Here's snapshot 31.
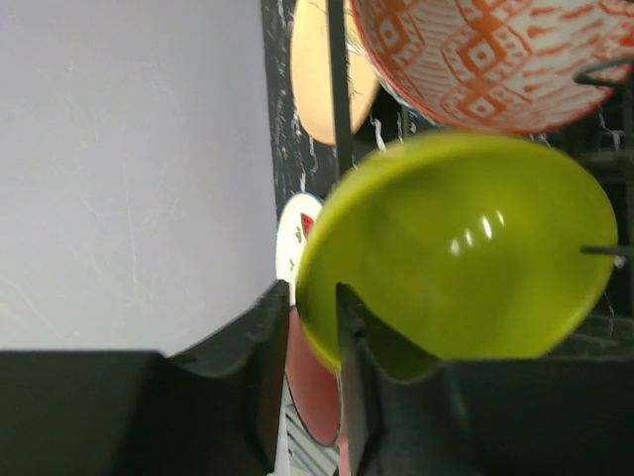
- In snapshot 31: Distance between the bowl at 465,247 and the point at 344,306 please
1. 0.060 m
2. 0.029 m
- 1
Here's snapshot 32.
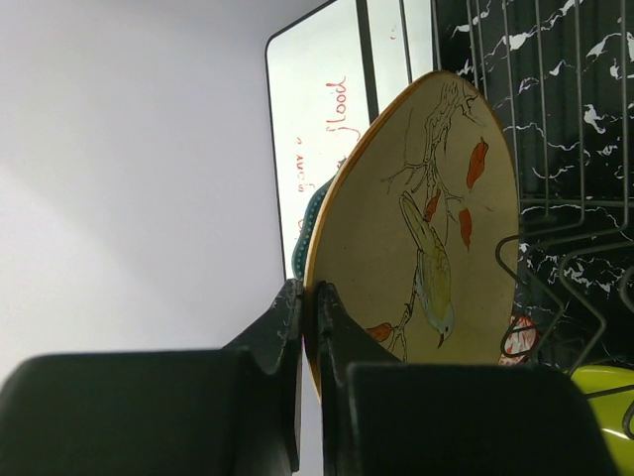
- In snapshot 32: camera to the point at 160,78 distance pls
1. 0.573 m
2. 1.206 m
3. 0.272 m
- 1
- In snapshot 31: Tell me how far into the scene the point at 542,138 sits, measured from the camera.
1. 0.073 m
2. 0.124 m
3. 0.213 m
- 3
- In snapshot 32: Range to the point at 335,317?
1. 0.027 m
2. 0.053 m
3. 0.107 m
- 3
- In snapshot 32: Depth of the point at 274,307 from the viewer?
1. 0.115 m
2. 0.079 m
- 1
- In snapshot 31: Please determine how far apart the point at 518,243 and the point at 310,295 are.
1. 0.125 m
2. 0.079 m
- 2
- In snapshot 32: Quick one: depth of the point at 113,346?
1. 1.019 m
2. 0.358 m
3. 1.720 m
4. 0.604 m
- 4
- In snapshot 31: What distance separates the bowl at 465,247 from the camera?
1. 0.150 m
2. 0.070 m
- 1
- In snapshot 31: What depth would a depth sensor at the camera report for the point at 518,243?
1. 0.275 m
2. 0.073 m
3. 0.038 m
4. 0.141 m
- 4
